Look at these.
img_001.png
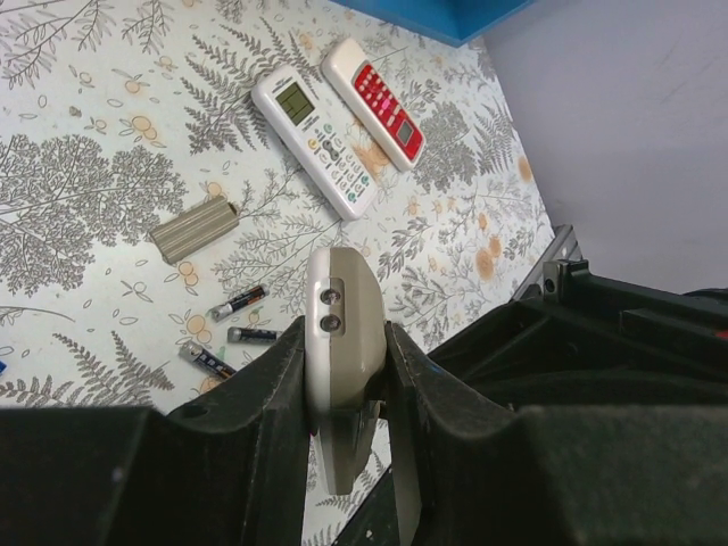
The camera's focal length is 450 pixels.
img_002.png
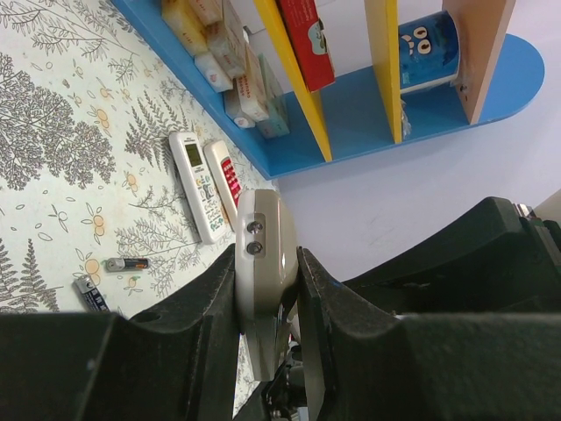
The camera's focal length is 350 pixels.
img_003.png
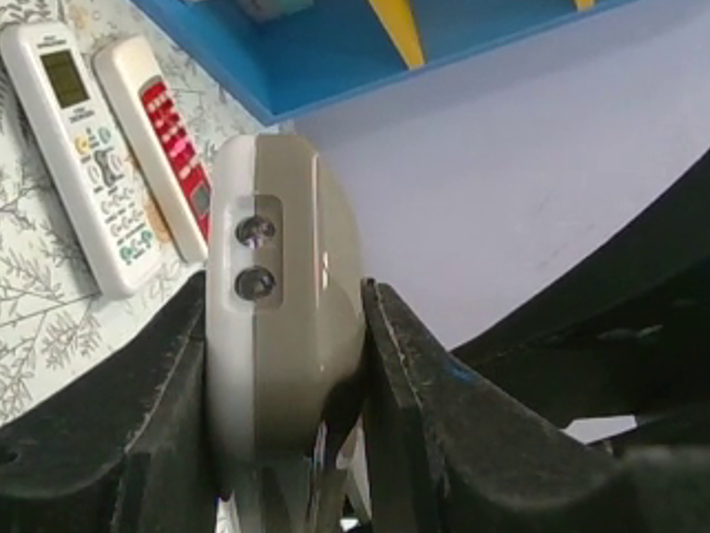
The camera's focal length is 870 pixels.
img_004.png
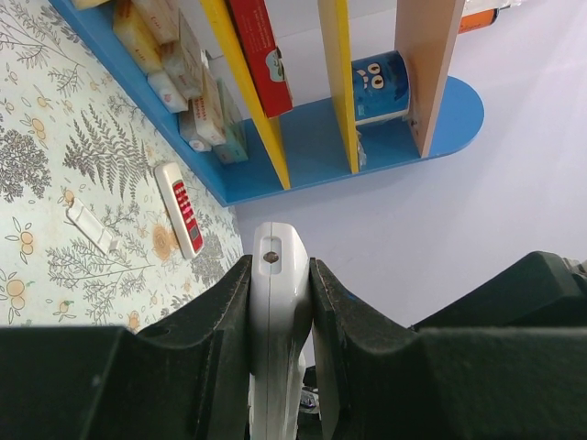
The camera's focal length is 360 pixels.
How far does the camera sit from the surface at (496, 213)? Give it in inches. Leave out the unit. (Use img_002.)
6
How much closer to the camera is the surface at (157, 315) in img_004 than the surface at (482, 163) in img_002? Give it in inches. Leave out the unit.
13
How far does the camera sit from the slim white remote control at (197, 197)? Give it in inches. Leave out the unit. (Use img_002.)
15
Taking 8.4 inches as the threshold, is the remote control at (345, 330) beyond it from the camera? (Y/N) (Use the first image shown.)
N
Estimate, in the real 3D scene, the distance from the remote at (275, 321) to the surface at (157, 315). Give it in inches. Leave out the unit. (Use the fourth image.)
13
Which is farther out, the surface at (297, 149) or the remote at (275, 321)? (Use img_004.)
surface at (297, 149)
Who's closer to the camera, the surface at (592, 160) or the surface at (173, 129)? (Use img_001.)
surface at (173, 129)
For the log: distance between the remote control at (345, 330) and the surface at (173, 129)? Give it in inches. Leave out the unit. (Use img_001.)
10
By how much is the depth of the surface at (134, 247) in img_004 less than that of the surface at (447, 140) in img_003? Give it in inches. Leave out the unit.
17
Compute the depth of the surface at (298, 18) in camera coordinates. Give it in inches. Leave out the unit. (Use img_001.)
15
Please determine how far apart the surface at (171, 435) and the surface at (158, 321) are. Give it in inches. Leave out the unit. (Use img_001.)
10
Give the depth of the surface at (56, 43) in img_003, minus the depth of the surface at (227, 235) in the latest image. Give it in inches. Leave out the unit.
-13
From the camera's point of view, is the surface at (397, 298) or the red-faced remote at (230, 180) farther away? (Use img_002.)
red-faced remote at (230, 180)
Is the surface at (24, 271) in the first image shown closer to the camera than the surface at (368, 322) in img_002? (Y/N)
N
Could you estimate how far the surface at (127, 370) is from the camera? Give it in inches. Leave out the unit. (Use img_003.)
4
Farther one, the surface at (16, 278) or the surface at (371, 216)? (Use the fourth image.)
surface at (371, 216)
